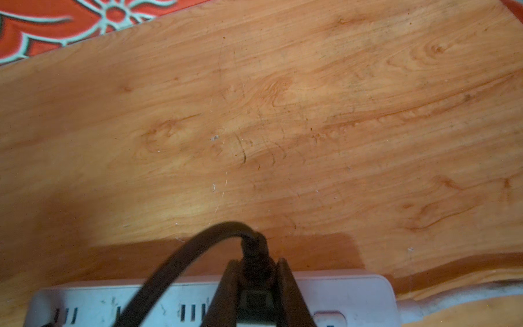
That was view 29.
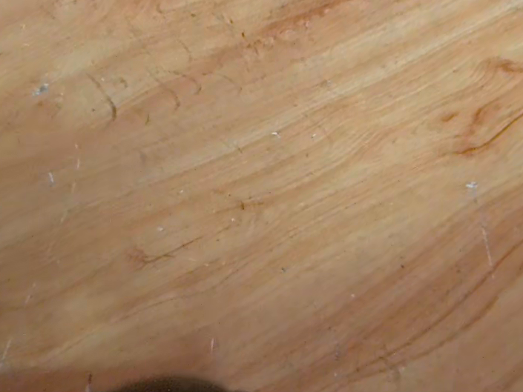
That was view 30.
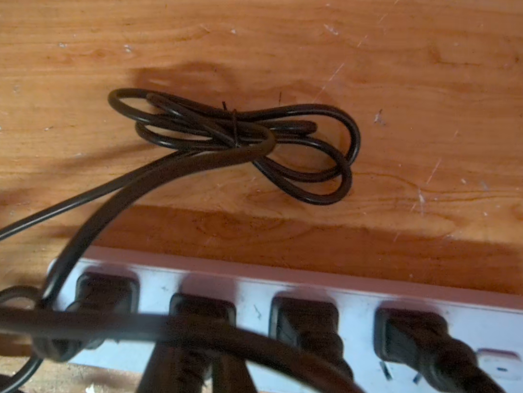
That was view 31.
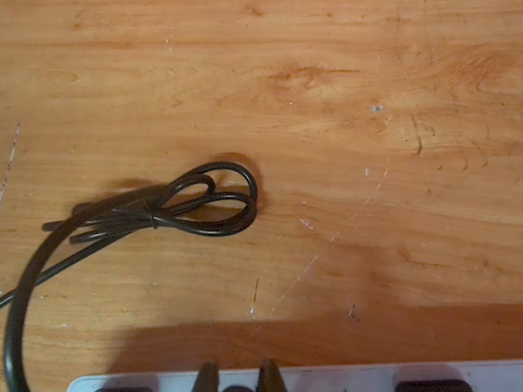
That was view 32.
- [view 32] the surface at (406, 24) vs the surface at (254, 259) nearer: The surface at (254, 259)
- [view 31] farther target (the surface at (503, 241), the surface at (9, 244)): The surface at (503, 241)
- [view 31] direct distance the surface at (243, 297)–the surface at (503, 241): 13.5 cm
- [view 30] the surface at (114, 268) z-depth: 17.0 cm
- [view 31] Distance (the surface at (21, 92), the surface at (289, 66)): 14.8 cm
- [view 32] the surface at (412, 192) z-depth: 20.1 cm
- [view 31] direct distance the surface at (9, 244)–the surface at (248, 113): 14.5 cm
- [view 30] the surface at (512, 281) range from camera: 16.4 cm
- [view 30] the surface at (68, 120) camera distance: 20.2 cm
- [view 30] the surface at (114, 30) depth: 22.6 cm
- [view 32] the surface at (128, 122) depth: 23.4 cm
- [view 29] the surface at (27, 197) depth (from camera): 18.2 cm
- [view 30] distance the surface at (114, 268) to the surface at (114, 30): 11.1 cm
